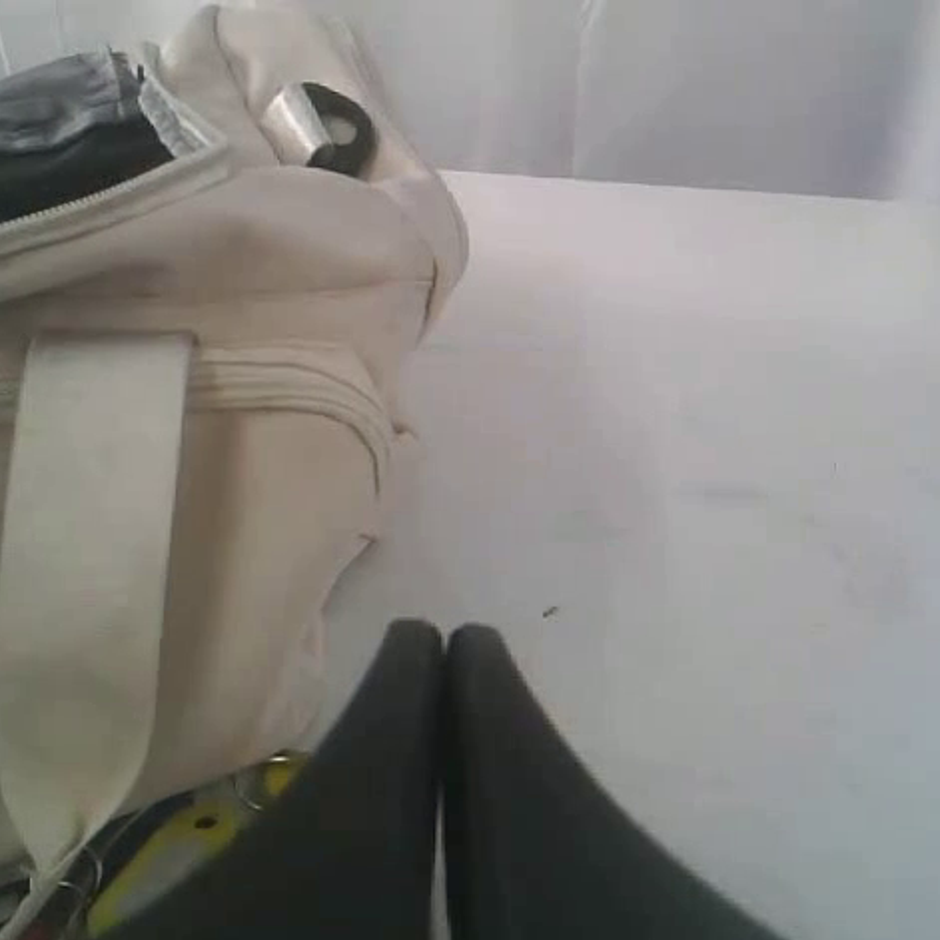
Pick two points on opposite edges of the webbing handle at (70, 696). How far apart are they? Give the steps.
True size ~ 13.1 cm
Edges: (52, 891), (106, 337)
Apparent size = sqrt((106 - 52)**2 + (891 - 337)**2) = 557 px
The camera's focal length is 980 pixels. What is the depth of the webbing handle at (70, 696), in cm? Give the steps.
Distance = focal length * true size / apparent size = 980 * 13.1 / 557 = 23.0 cm
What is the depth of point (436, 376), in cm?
48.3
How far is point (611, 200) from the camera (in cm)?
66.5
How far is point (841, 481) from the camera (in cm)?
42.2
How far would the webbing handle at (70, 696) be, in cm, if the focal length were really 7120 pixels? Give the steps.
Distance = focal length * true size / apparent size = 7120 * 13.1 / 557 = 167.5 cm
